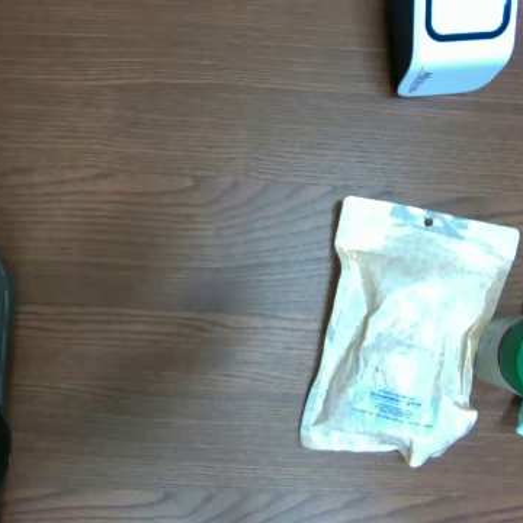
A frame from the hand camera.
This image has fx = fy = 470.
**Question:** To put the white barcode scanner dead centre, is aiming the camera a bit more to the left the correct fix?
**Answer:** no

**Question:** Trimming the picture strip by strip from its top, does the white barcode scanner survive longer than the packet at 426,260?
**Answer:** no

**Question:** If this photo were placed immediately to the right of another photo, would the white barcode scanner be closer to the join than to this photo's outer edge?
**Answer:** no

